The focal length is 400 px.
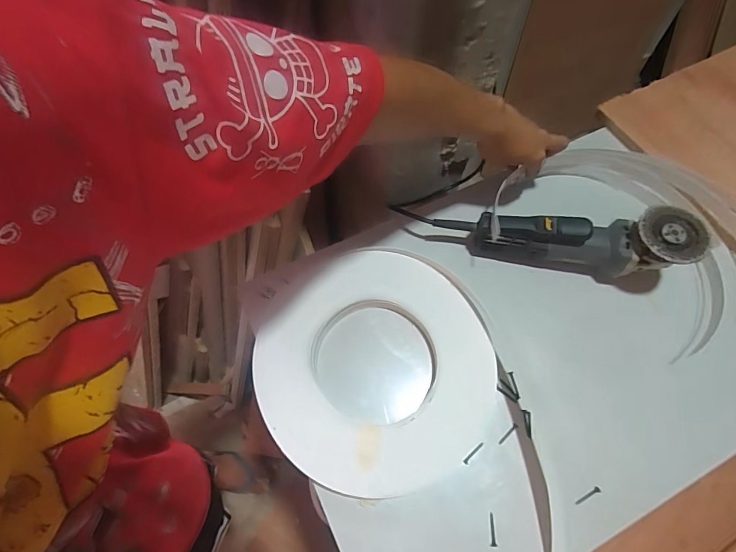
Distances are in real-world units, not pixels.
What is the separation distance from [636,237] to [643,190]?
181 mm

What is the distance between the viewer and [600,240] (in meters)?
0.567

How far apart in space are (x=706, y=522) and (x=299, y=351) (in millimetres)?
1194

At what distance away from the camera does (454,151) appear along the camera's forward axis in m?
0.686

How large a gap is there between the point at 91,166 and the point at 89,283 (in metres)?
0.073

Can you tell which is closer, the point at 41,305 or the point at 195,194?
the point at 41,305

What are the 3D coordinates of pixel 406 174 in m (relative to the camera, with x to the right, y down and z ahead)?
(0.063, -0.166, 0.661)

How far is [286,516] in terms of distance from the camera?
115.8 cm

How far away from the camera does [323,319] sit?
1.818ft

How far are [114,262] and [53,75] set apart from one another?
10.0cm

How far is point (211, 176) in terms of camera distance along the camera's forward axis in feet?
0.805

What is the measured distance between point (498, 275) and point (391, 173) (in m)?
0.234

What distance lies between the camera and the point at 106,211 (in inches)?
7.99

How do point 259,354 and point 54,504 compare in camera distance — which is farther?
point 259,354

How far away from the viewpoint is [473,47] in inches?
20.18

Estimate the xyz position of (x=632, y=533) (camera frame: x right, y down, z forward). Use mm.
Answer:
(678, 661, 1035)

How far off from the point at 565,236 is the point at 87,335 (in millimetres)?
540

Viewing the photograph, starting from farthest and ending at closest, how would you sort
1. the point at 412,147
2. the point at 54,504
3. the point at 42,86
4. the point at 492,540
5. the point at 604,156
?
1. the point at 604,156
2. the point at 412,147
3. the point at 492,540
4. the point at 54,504
5. the point at 42,86

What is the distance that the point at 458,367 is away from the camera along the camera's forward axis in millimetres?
537

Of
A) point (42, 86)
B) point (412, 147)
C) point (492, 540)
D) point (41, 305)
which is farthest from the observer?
point (412, 147)

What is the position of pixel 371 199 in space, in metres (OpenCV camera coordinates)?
(0.006, -0.148, 0.780)

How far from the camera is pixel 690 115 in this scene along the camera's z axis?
2.343 ft
